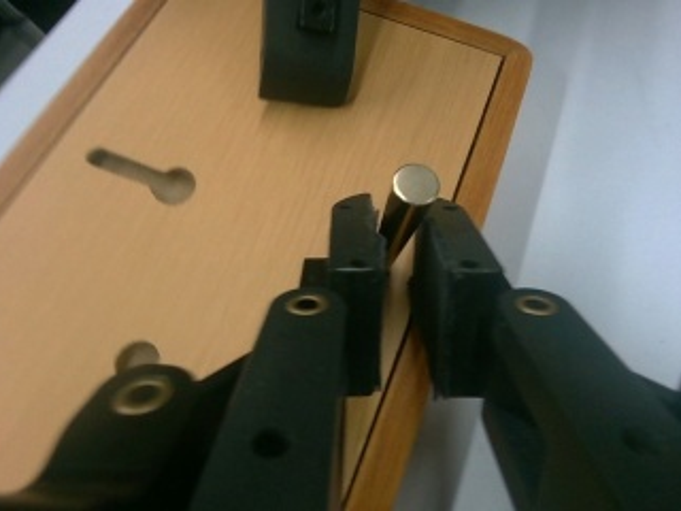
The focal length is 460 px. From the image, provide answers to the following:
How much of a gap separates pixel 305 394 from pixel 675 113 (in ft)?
0.483

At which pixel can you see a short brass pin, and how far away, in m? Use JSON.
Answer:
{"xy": [413, 184], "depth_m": 0.096}

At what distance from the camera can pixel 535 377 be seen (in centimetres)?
5.9

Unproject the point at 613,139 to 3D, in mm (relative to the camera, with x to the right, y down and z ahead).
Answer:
(86, -37, 141)

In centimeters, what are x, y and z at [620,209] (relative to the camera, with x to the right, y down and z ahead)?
(8.1, -1.3, 12.9)

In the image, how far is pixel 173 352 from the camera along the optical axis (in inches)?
4.06

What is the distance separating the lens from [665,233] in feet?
0.394

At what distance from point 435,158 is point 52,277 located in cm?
9.9

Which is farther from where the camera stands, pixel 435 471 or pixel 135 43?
pixel 135 43

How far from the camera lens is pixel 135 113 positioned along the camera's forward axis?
0.132 m

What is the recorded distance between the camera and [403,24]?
0.145 m

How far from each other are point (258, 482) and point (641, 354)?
4.03 inches

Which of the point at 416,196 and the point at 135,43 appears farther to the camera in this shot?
the point at 135,43

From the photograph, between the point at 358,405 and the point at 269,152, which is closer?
the point at 358,405

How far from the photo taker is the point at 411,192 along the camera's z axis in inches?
3.72

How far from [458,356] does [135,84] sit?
0.391 ft

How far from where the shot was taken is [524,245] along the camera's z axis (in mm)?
135

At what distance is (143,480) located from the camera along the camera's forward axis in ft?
0.160
